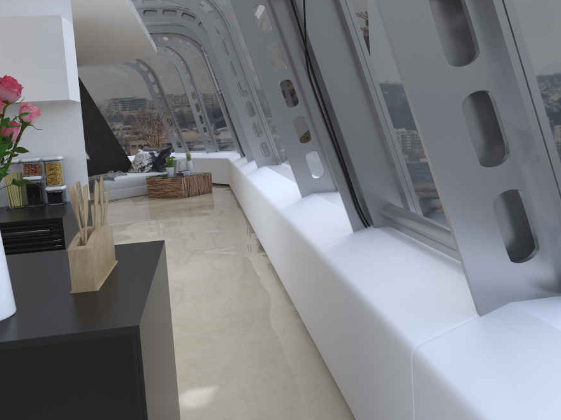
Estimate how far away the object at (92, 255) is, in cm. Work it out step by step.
Edge pixels: (92, 226), (92, 291)
Physical span ≈ 20.0 cm
Span in pixels = 291 - 226 = 65 px
Focal length ≈ 570 px
Depth = focal length × physical span / span in pixels = 570 × 20.0 / 65 = 175.4 cm
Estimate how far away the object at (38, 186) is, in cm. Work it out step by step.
Edge pixels: (4, 182), (65, 182)
Physical span ≈ 39.6 cm
Span in pixels = 65 - 4 = 61 px
Depth = focal length × physical span / span in pixels = 570 × 39.6 / 61 = 370.0 cm
